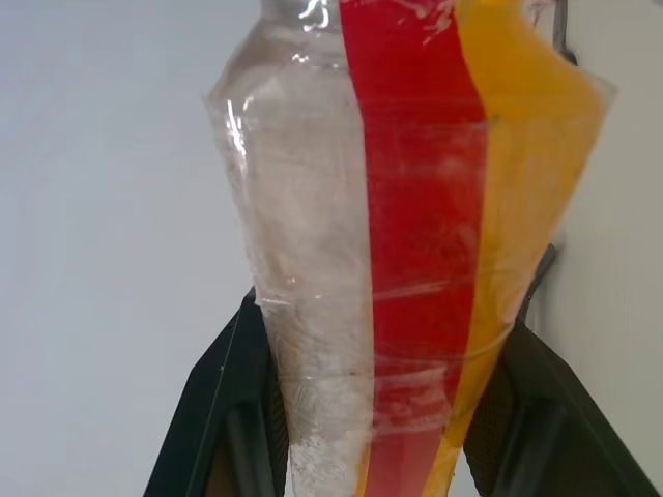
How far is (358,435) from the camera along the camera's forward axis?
2.78 inches

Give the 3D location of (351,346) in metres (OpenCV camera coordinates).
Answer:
(0.003, 0.014, 0.065)

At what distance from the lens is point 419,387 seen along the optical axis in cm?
6.7

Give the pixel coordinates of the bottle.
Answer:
(414, 237)

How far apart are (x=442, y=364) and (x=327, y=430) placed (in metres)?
0.023

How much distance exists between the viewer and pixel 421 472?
74 millimetres

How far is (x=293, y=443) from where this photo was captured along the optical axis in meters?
0.075

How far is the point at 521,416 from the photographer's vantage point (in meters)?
0.063

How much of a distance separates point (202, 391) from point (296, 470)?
28 millimetres

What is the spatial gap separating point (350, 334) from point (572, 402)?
35 millimetres

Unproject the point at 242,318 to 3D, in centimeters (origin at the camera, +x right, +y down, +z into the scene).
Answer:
(-1.6, 1.1, 7.1)

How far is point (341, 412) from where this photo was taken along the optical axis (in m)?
0.070

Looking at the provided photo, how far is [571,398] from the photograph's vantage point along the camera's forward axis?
6.3 centimetres

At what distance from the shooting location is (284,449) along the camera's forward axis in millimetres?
72
